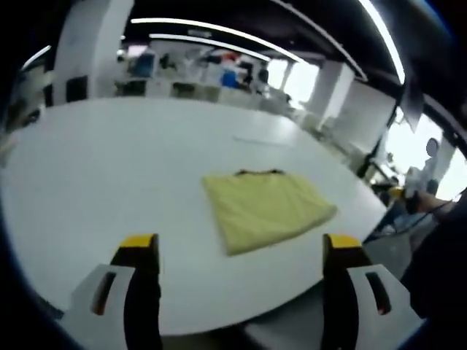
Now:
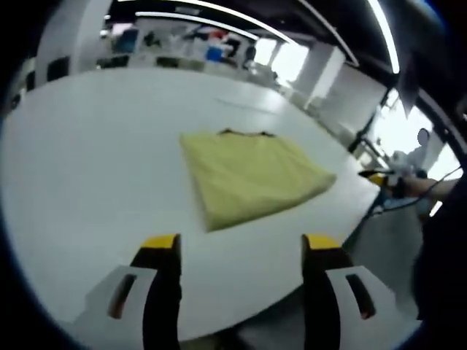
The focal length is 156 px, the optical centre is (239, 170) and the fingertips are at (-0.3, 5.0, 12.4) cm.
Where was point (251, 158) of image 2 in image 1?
[262, 197]
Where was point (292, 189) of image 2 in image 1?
[295, 223]
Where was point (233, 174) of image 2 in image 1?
[246, 212]
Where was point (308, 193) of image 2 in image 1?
[307, 225]
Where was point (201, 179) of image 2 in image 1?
[221, 217]
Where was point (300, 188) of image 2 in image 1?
[302, 221]
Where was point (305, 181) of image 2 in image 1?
[307, 215]
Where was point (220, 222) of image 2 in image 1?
[236, 249]
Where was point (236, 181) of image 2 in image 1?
[249, 219]
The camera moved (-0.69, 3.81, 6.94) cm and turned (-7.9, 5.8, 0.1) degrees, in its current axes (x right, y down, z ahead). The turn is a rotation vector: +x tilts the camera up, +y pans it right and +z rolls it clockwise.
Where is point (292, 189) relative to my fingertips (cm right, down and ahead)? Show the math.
Match in image 1: (295, 223)
Lens distortion: too large to triangulate
Depth by eye ≈ 28.9 cm
Right of the camera ≈ 10.2 cm
Down from the camera ≈ 3.7 cm
From the fingertips = (right, down, depth) − fingertips = (10.2, 3.7, 28.9) − (-0.3, 5.0, 12.4) = (10.5, -1.3, 16.5) cm
Between the fingers? no
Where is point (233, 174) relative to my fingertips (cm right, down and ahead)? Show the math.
Match in image 1: (246, 212)
Lens distortion: too large to triangulate
Depth by eye ≈ 26.0 cm
Right of the camera = (x − centre x) × depth / focal length = (233 − 239) × 26.0 / 156 = -1.0 cm
Down from the camera = (y − centre y) × depth / focal length = (174 − 170) × 26.0 / 156 = 0.7 cm
From the fingertips = (right, down, depth) − fingertips = (-1.0, 0.7, 26.0) − (-0.3, 5.0, 12.4) = (-0.7, -4.3, 13.6) cm
Between the fingers? no
